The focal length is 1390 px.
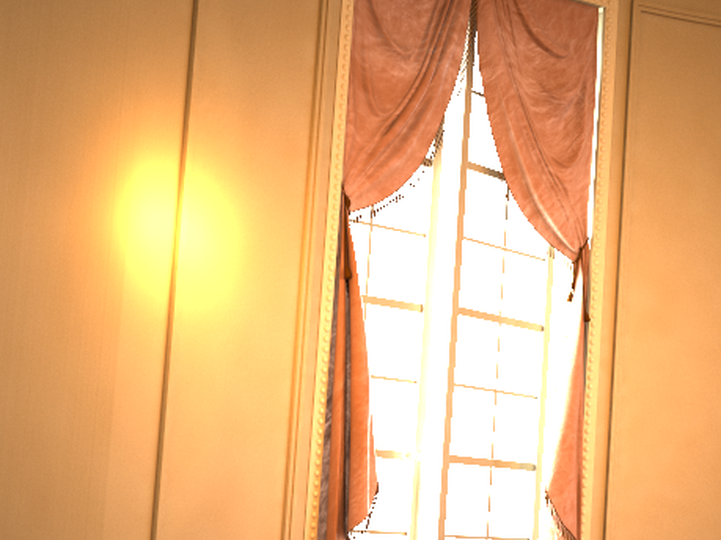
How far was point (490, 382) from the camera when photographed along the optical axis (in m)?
5.93

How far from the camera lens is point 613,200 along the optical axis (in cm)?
613

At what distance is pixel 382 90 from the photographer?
5.54 metres

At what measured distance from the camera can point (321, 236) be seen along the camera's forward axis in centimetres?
528

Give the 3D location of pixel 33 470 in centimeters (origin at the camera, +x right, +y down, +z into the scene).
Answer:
(-93, 57, 401)

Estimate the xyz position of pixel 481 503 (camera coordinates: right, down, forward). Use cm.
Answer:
(51, 99, 584)

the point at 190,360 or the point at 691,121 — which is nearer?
the point at 190,360

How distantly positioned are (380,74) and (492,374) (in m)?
1.36

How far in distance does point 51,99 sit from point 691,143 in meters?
3.22

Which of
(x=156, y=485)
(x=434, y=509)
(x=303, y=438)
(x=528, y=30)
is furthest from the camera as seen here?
(x=528, y=30)

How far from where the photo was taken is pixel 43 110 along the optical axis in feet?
13.4

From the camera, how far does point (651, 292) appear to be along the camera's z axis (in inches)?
241

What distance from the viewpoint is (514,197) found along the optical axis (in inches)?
234

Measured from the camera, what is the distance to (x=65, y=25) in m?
4.20

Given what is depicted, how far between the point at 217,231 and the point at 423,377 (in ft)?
4.36

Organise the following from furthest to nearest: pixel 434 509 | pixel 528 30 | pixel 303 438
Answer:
pixel 528 30 > pixel 434 509 > pixel 303 438

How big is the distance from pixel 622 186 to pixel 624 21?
29.4 inches

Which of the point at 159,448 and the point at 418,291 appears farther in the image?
the point at 418,291

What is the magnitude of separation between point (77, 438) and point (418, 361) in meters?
1.94

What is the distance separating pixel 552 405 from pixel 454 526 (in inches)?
31.3

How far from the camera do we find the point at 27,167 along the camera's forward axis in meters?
4.00

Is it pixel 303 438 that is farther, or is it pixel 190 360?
pixel 303 438

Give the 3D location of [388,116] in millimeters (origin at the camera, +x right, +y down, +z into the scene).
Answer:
(114, -594, 5522)
